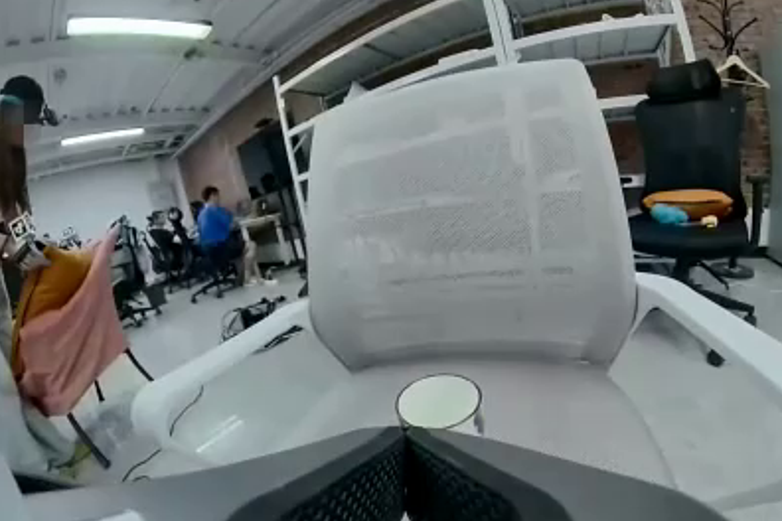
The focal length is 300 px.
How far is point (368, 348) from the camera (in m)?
0.478
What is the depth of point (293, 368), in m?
1.321
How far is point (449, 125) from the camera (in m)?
0.392
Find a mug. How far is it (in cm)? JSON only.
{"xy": [439, 405], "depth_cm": 24.1}
